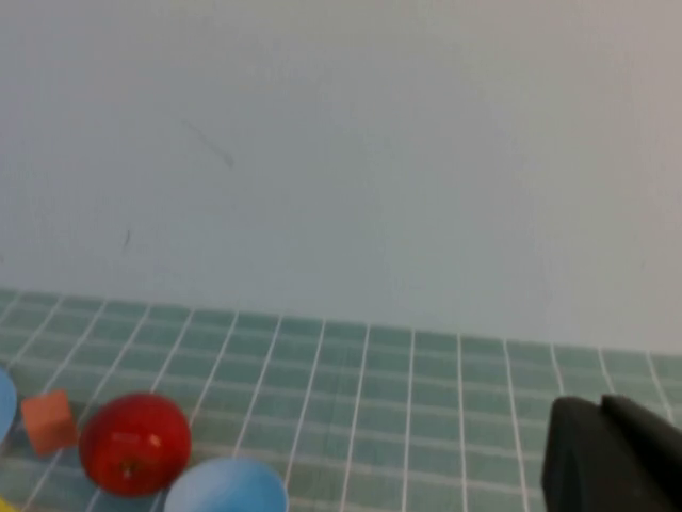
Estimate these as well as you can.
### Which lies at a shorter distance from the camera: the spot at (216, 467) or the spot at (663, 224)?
The spot at (216, 467), it seems.

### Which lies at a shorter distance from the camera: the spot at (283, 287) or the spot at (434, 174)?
The spot at (434, 174), it seems.

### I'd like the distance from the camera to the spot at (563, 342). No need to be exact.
0.67 m from the camera.

